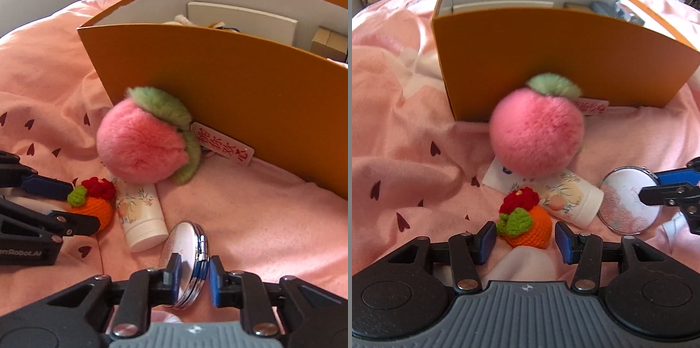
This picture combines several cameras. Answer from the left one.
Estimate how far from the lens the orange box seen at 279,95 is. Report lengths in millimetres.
Depth: 132 mm.
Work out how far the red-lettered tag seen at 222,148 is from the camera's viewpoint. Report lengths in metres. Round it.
Its depth is about 0.21 m.
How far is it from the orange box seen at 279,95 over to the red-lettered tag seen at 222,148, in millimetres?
Looks like 81 mm.
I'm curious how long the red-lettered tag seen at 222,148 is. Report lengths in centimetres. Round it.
6 cm.
